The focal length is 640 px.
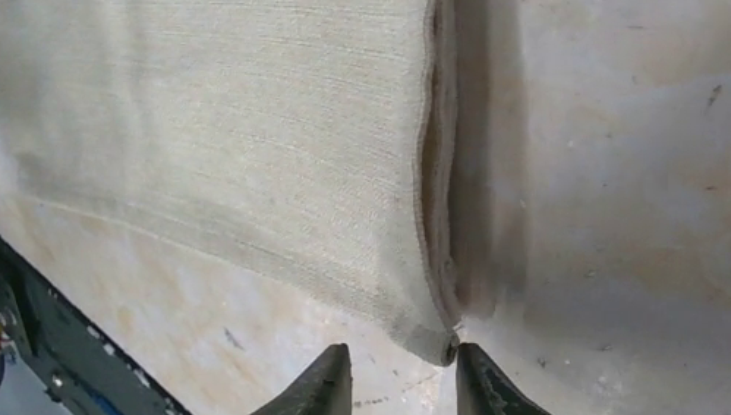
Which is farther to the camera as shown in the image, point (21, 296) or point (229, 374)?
point (21, 296)

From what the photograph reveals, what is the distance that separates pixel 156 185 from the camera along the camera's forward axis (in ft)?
0.810

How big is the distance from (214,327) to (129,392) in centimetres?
13.6

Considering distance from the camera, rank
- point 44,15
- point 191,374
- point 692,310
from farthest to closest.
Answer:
point 191,374 > point 44,15 > point 692,310

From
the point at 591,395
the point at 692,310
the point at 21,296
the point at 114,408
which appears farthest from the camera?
the point at 21,296

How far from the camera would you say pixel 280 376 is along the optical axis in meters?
0.238

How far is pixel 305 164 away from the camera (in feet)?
0.579

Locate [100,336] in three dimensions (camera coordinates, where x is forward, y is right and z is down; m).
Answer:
(0.364, -0.149, 0.073)

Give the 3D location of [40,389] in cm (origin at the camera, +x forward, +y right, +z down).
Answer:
(49.4, -24.8, 14.0)

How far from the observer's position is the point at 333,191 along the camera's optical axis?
0.171 m

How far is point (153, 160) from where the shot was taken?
0.240 metres

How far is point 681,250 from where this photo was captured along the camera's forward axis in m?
0.113

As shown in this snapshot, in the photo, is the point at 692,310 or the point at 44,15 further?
the point at 44,15

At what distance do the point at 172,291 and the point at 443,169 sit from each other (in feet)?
0.571

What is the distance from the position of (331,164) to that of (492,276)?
0.051m

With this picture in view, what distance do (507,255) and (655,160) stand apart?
42 mm

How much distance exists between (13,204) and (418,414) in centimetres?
29.7

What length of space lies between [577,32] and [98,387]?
375 millimetres

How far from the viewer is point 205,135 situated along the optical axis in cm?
20.8

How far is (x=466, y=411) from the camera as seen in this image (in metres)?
0.129

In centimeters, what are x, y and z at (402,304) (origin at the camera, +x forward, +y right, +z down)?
(16.4, 1.0, 2.5)

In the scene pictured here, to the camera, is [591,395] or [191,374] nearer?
[591,395]

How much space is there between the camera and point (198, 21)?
187mm
